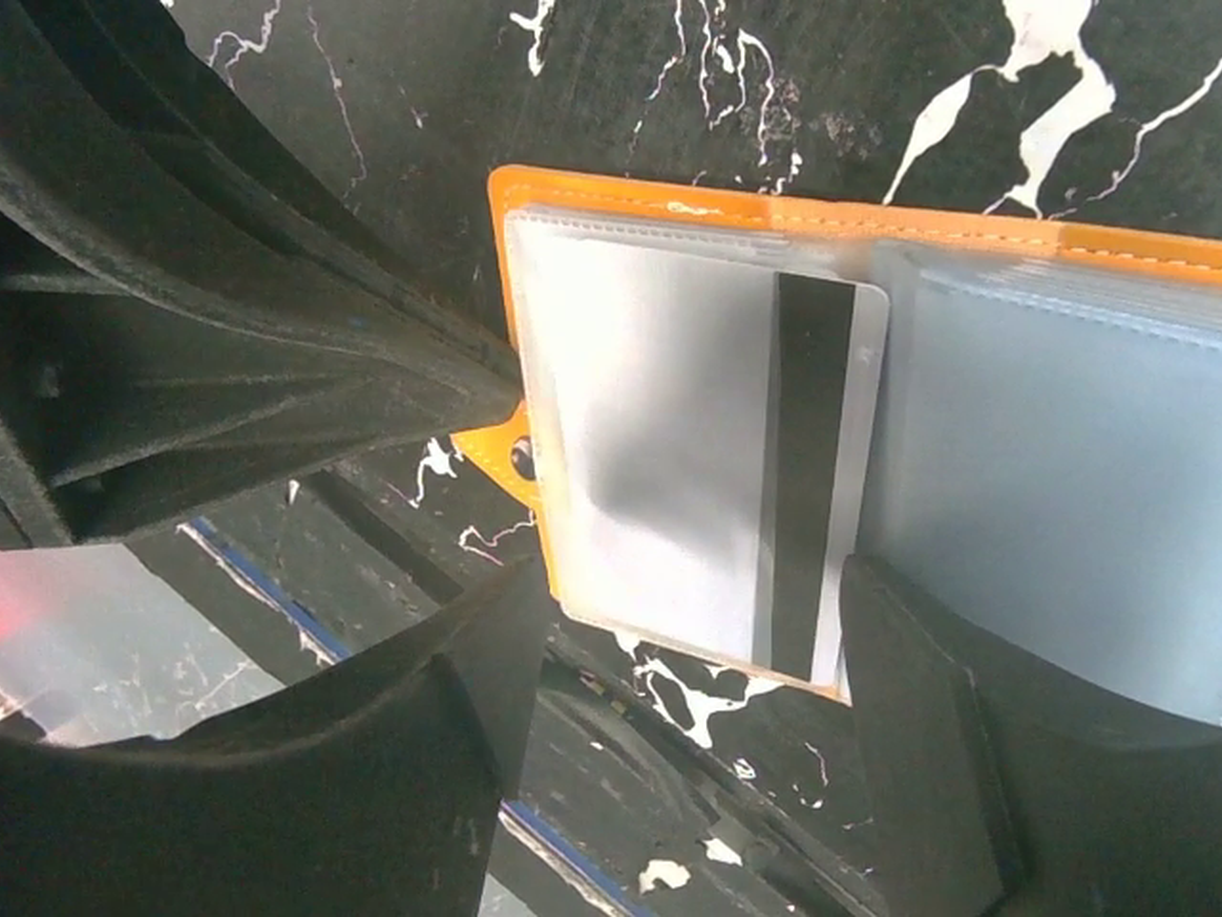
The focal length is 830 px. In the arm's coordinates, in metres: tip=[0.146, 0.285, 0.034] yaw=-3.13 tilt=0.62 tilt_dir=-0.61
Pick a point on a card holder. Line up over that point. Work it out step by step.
Card holder: pixel (1213, 268)
Where the gripper would land: (726, 538)
Gap right in the picture ≈ 0.066 m
Gap up in the picture ≈ 0.061 m
Picture right, in the arm's axes = (cos(yaw), sin(yaw)) = (cos(-3.13), sin(-3.13)) = (-1.000, -0.012)
Picture up, in the arm's axes = (-sin(yaw), cos(yaw)) = (0.012, -1.000)
Move = gap right · picture right + gap up · picture up = 0.066 · (-1.000, -0.012) + 0.061 · (0.012, -1.000) = (-0.065, -0.062) m
New position = tip + move = (0.146, 0.285) + (-0.065, -0.062) = (0.081, 0.223) m
Length of the move = √((-0.065)² + (-0.062)²) = 0.090 m
Already lined up (within 0.02 m)? 0.090 ≥ 0.02, so no
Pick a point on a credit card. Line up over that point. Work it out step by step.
Credit card: pixel (657, 440)
Where the gripper would land: (726, 538)
Gap right in the picture ≈ -0.015 m
Gap up in the picture ≈ 0.018 m
Picture right, in the arm's axes = (cos(yaw), sin(yaw)) = (cos(-3.13), sin(-3.13)) = (-1.000, -0.012)
Picture up, in the arm's axes = (-sin(yaw), cos(yaw)) = (0.012, -1.000)
Move = gap right · picture right + gap up · picture up = -0.015 · (-1.000, -0.012) + 0.018 · (0.012, -1.000) = (0.015, -0.018) m
New position = tip + move = (0.146, 0.285) + (0.015, -0.018) = (0.161, 0.267) m
Length of the move = √(0.015² + (-0.018)²) = 0.023 m
Already lined up (within 0.02 m)? 0.023 ≥ 0.02, so no
